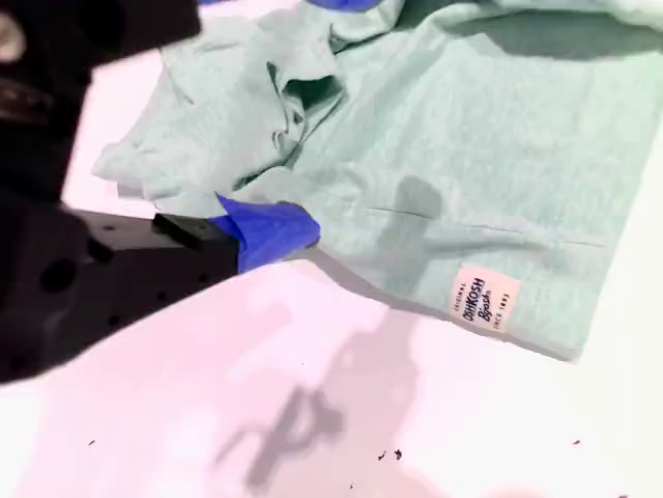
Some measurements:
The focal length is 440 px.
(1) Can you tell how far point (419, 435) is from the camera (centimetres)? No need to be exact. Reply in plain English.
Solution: From where the picture was taken, point (419, 435) is about 16 centimetres away.
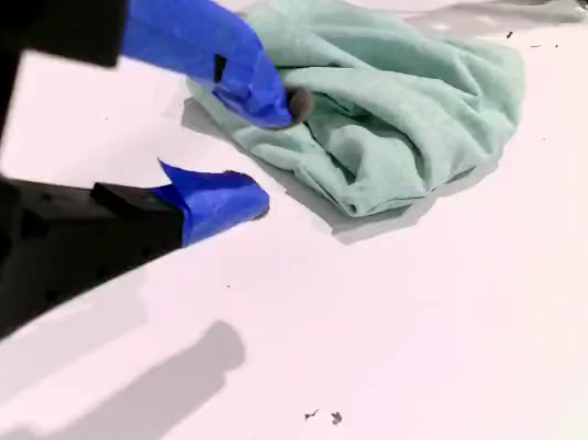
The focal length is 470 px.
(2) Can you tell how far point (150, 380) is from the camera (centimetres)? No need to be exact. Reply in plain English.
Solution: From where the picture was taken, point (150, 380) is about 13 centimetres away.
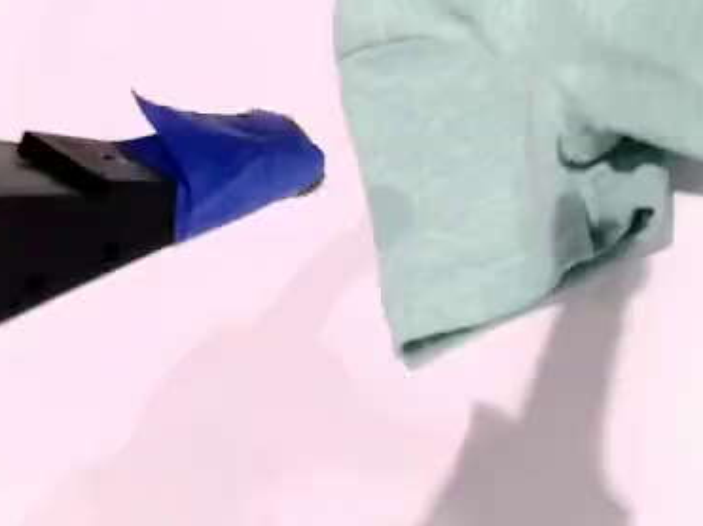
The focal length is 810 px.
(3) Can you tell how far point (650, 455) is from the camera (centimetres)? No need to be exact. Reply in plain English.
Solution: From where the picture was taken, point (650, 455) is about 14 centimetres away.
